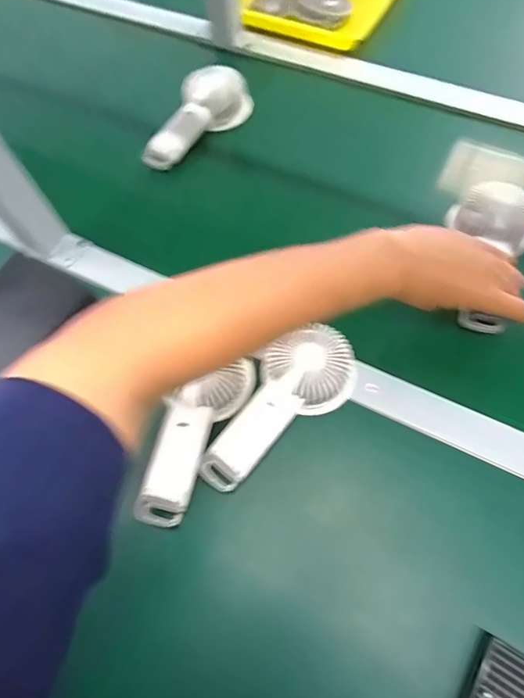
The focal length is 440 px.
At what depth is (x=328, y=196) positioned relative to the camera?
0.699 m

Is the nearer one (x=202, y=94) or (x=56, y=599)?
(x=56, y=599)

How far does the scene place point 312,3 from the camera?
68.3cm

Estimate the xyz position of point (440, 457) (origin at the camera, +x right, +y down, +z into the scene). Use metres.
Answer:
(0.386, 0.235, 0.924)

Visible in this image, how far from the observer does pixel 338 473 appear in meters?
1.023

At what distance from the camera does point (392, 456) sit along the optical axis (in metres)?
0.990

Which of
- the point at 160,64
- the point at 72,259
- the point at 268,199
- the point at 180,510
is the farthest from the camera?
the point at 160,64

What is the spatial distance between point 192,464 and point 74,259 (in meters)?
0.299

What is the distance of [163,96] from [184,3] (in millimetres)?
529

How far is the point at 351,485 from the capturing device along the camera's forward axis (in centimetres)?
100.3

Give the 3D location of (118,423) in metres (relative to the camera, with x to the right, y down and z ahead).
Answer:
(-0.079, 0.042, 0.244)

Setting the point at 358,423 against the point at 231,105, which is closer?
the point at 231,105

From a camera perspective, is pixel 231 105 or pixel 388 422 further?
pixel 388 422

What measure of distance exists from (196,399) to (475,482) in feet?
2.324

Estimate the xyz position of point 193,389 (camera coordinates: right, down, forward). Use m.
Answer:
(-0.062, 0.038, 0.404)

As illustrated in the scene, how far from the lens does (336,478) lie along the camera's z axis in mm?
1019

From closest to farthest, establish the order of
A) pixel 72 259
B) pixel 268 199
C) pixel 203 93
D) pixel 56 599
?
1. pixel 56 599
2. pixel 72 259
3. pixel 203 93
4. pixel 268 199

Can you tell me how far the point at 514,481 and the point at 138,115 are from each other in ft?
3.270

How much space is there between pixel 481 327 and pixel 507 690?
1.005 ft

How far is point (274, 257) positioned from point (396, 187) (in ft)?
1.656

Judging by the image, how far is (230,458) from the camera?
38.8 centimetres

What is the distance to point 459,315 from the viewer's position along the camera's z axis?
1.490ft

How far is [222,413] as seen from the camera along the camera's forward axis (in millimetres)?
426
